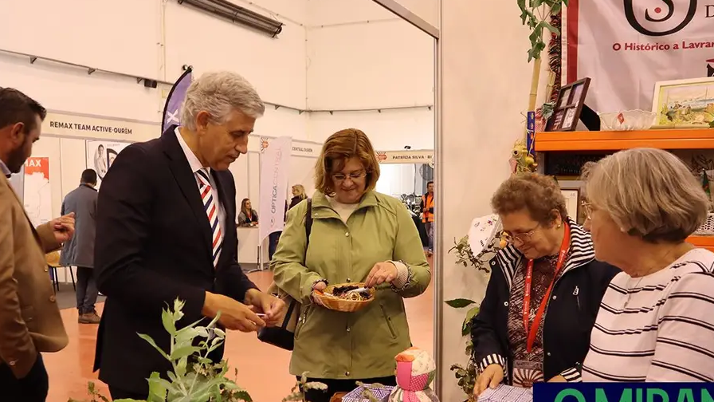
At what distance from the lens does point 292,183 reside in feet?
43.7

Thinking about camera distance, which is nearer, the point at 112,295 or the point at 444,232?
the point at 112,295

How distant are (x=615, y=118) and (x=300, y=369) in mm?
1630

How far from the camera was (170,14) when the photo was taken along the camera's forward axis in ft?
36.0

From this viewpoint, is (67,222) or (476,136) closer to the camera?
(67,222)

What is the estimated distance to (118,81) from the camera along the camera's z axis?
1011 centimetres

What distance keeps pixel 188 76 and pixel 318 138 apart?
1135 centimetres

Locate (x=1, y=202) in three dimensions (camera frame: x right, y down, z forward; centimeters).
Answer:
(-113, 0, 212)

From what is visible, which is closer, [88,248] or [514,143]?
[514,143]

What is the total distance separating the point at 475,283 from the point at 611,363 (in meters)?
1.97

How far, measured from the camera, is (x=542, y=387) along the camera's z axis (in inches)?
35.4

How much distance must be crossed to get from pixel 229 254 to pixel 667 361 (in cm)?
134

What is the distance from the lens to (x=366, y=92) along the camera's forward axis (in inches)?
583

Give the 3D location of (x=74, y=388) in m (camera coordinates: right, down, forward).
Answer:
(-2.07, 1.37, 4.85)

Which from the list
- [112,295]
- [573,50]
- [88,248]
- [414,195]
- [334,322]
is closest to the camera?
[112,295]

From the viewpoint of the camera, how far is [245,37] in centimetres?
1298

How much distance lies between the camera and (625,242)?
1.38 m

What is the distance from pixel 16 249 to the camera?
2197mm

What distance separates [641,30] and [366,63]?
11.9m

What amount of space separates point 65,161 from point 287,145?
294 cm

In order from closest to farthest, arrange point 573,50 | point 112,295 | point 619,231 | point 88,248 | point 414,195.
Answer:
point 619,231 < point 112,295 < point 573,50 < point 88,248 < point 414,195

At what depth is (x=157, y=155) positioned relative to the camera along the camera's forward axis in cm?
187

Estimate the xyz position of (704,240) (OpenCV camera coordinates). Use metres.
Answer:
(1.41, 0.16, 2.83)
